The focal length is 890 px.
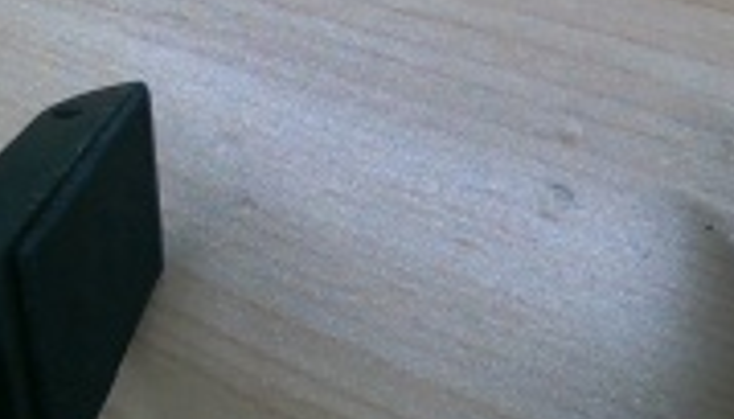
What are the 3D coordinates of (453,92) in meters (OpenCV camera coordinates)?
(0.011, -0.015, 0.113)

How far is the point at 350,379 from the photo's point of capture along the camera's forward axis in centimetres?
10.0

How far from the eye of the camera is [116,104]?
8.6 cm

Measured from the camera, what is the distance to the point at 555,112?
4.41 inches

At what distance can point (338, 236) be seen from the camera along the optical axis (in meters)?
0.106

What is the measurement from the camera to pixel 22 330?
0.215 feet

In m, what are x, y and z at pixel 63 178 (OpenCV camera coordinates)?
(-0.025, -0.003, 0.073)

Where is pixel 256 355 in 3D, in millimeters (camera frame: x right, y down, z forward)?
(-12, 16, 101)

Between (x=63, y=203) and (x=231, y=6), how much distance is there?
55 mm

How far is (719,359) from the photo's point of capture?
0.329ft

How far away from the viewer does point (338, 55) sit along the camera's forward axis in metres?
0.115

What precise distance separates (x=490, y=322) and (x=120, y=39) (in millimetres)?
60

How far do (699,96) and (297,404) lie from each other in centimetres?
6.3

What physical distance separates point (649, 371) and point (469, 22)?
4.9cm

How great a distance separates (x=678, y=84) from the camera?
0.372 ft

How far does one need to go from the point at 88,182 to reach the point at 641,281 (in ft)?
0.206

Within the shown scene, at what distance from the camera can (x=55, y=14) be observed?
0.118 meters

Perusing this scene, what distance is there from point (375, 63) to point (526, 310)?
37 mm
